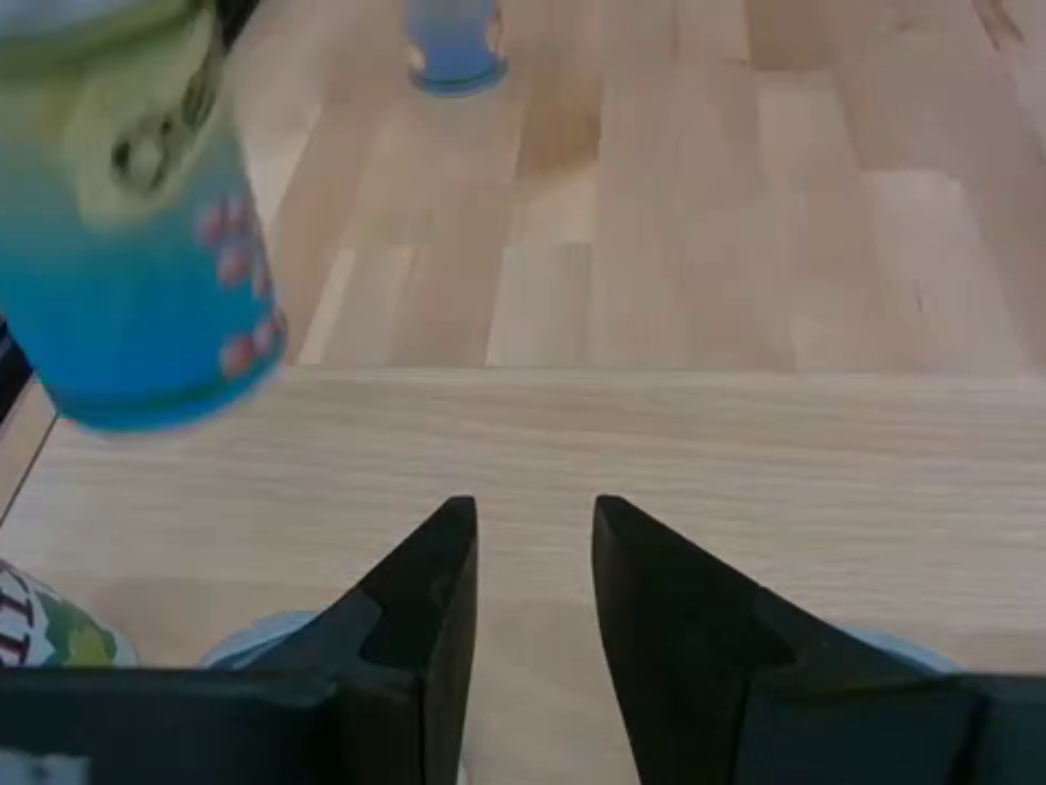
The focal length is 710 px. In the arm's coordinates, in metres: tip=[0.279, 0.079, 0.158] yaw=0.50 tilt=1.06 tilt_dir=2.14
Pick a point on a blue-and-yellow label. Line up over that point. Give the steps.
Blue-and-yellow label: pixel (123, 219)
Spot straight below the gripper: (553, 735)
Error right in the image ≈ -0.082 m
Error up in the image ≈ 0.069 m
Image right, in the arm's axes = (cos(yaw), sin(yaw)) = (cos(0.50), sin(0.50)) = (0.878, 0.479)
Image up, in the arm's axes = (-sin(yaw), cos(yaw)) = (-0.479, 0.878)
Move = error right × image right + error up × image up = -0.082 × (0.878, 0.479) + 0.069 × (-0.479, 0.878) = (-0.105, 0.021) m
Goal = tip + move = (0.279, 0.079) + (-0.105, 0.021) = (0.174, 0.100) m
Length of the move = √((-0.105)² + 0.021²) = 0.107 m
Lined up before moving (within 0.02 m)? 0.107 ≥ 0.02, so no
